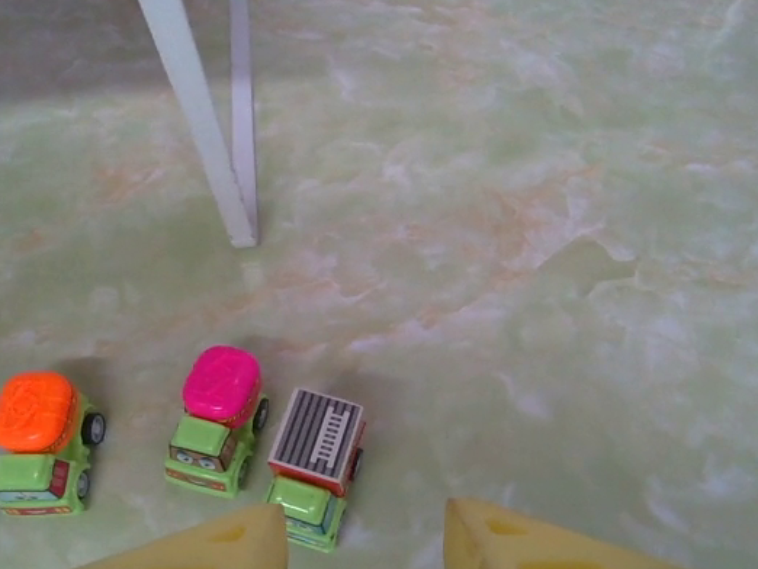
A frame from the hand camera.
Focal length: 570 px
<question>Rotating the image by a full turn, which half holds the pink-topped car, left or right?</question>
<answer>left</answer>
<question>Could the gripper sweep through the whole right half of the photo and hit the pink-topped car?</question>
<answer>no</answer>
